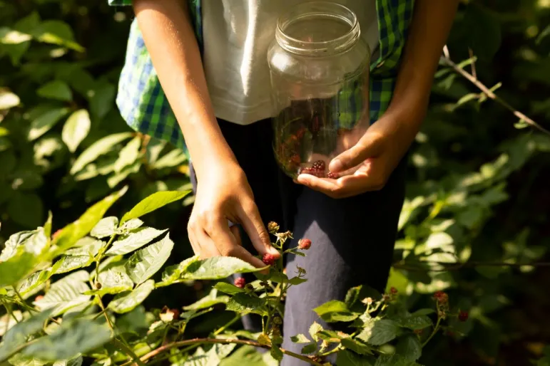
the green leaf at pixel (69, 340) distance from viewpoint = 95.2 cm.
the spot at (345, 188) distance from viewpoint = 138.9 cm.
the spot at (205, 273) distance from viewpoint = 112.2 cm.
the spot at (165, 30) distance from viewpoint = 142.7 cm.
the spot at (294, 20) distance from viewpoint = 142.6 cm.
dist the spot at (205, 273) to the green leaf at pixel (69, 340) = 21.8 cm.
